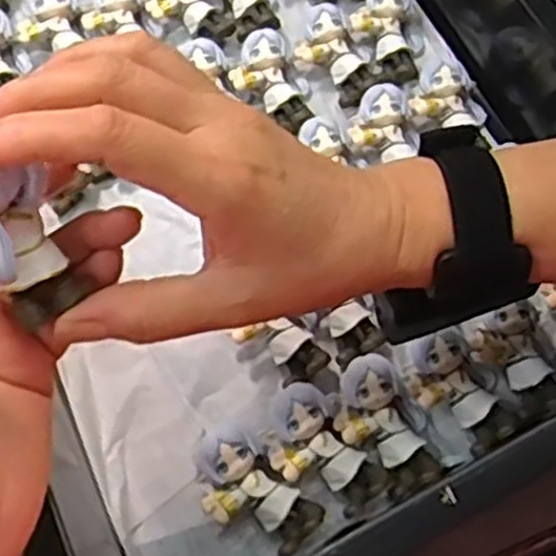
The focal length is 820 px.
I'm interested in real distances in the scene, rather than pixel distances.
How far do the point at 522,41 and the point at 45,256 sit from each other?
0.978 ft

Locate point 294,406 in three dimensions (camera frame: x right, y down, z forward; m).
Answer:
(0.008, 0.056, 0.379)

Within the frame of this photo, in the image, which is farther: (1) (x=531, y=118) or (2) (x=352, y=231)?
(1) (x=531, y=118)

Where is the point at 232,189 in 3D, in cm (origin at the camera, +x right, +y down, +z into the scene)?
(-1.4, -2.7, 25.1)

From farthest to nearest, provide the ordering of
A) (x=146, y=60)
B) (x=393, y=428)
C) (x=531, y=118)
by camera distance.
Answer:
(x=531, y=118)
(x=393, y=428)
(x=146, y=60)

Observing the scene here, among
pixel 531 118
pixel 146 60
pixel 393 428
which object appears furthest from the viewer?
pixel 531 118

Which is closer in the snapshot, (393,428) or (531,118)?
(393,428)

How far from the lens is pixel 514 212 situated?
0.960 feet

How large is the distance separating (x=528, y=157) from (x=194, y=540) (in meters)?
0.222

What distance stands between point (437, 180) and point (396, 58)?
0.174m

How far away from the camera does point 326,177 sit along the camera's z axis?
28.2 cm

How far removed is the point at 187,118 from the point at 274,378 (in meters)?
0.182

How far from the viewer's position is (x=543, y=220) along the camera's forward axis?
289 millimetres

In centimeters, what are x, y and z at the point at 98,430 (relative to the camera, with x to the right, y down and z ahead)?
(-8.1, 6.8, 39.5)

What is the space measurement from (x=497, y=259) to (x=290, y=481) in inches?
5.68

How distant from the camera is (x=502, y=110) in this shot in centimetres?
44.7

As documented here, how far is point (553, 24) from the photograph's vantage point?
0.377 m

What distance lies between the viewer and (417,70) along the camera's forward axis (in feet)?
1.473

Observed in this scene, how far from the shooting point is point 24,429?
0.902 feet

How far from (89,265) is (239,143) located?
6.6 centimetres

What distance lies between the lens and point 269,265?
0.268 m

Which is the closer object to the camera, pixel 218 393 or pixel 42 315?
pixel 42 315

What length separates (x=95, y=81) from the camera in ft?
0.799
